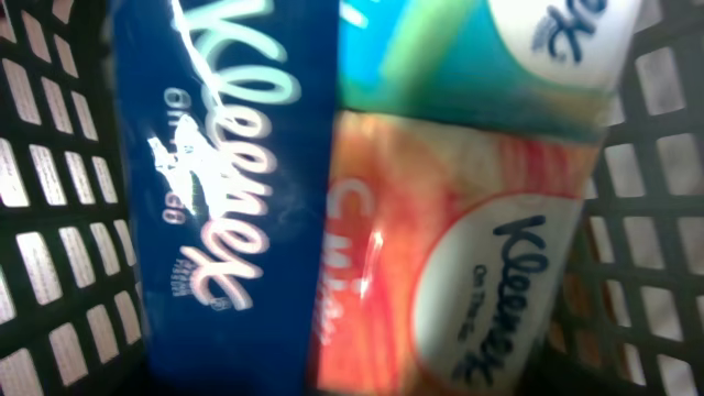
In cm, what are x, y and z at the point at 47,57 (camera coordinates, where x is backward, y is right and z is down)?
(-17.5, -14.9, -6.9)

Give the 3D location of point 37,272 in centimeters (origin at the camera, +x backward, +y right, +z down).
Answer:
(-13.2, -11.6, 2.8)

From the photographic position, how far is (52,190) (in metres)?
0.153

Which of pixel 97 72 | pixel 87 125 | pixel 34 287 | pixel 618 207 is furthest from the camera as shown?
pixel 97 72

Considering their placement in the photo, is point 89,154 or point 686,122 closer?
point 686,122

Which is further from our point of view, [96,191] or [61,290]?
[96,191]

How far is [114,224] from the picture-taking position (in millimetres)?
191

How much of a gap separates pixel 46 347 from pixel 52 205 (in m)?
0.059

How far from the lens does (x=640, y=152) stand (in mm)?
159

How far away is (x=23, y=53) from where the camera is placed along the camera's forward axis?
0.526 feet

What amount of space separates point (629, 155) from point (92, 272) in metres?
0.252

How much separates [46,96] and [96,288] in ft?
0.308

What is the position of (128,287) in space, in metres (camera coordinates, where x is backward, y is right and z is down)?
(-0.184, -0.115, 0.047)

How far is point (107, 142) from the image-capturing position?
208 millimetres

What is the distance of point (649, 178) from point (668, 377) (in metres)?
0.095

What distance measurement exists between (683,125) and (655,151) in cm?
1.4

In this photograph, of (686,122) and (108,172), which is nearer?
(686,122)

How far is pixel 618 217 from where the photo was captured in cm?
17.5

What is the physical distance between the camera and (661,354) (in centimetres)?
16.9

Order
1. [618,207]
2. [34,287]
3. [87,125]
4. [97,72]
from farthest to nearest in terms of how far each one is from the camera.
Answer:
[97,72]
[87,125]
[618,207]
[34,287]

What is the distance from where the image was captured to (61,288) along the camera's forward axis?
0.459ft

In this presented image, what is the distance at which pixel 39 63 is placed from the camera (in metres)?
0.169
